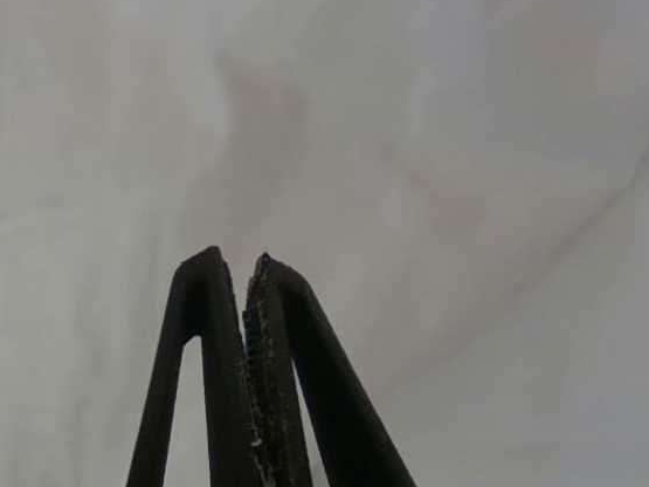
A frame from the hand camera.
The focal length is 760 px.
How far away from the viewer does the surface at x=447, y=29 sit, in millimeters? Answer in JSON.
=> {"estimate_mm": 211}
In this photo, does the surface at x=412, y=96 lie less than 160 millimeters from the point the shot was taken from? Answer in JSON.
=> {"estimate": false}
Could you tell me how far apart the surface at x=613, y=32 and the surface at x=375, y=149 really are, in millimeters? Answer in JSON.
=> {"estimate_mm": 63}
